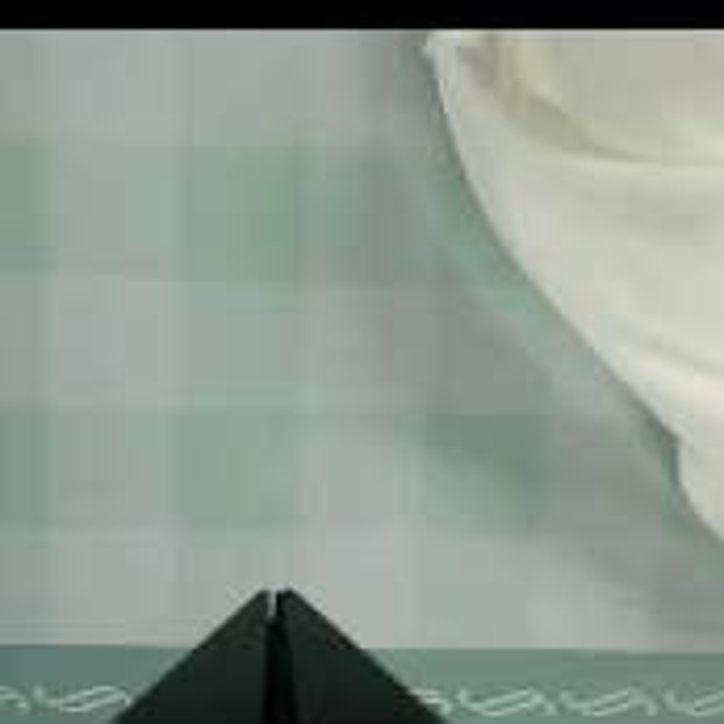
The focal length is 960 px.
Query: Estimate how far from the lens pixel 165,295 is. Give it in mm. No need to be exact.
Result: ~307 mm.
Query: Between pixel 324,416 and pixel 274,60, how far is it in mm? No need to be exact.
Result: ~113 mm.
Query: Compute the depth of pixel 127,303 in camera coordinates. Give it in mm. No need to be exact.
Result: ~305 mm.
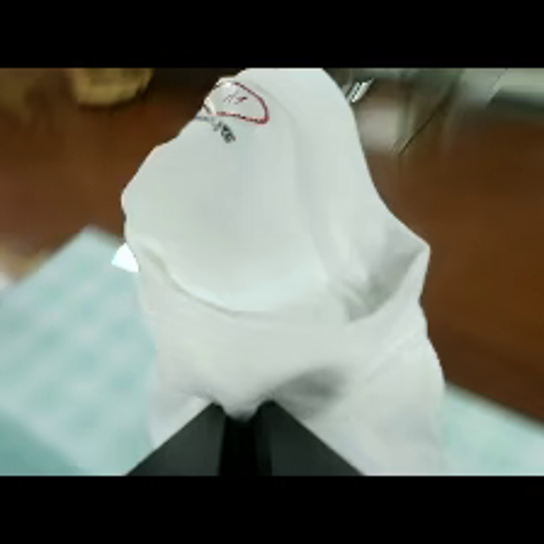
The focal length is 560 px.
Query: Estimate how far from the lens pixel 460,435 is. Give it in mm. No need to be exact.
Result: ~722 mm.
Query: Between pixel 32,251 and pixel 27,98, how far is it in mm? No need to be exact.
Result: ~593 mm.
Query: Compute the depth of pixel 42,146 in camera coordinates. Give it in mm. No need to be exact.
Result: ~1254 mm.
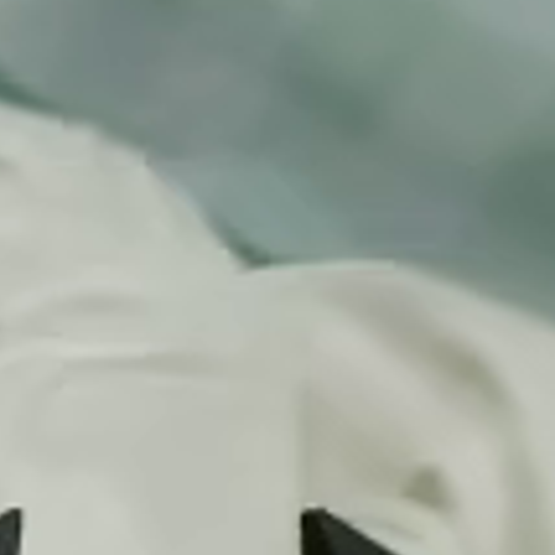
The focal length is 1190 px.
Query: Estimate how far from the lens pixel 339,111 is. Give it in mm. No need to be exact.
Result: ~347 mm.
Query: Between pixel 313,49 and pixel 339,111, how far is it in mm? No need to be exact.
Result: ~20 mm.
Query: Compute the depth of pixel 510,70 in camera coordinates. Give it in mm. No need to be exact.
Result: ~321 mm.
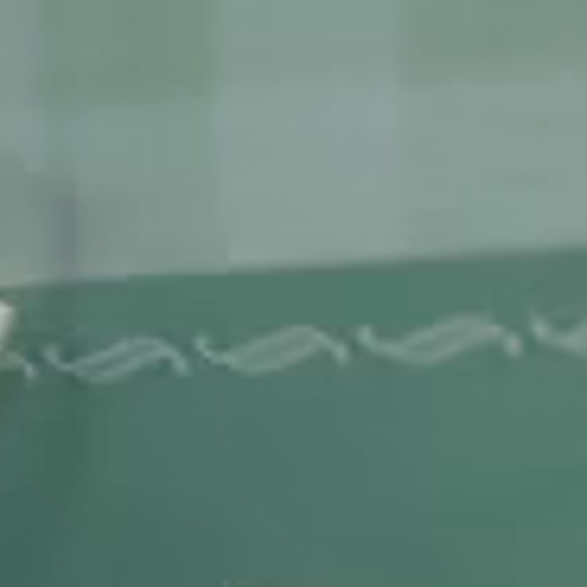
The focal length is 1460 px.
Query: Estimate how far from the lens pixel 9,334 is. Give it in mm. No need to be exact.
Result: ~335 mm.
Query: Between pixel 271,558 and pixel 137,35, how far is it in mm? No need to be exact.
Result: ~121 mm.
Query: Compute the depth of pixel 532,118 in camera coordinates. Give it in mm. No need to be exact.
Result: ~318 mm.
